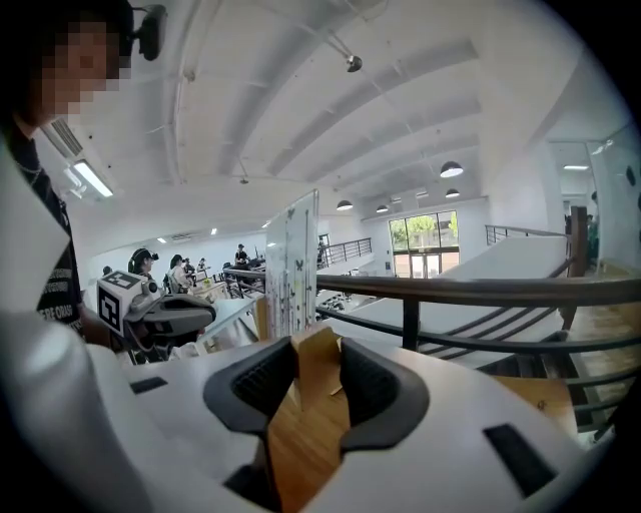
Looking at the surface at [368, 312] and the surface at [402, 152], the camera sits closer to the surface at [368, 312].
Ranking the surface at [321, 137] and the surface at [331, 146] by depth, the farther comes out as the surface at [331, 146].
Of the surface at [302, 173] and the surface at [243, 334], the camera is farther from the surface at [302, 173].
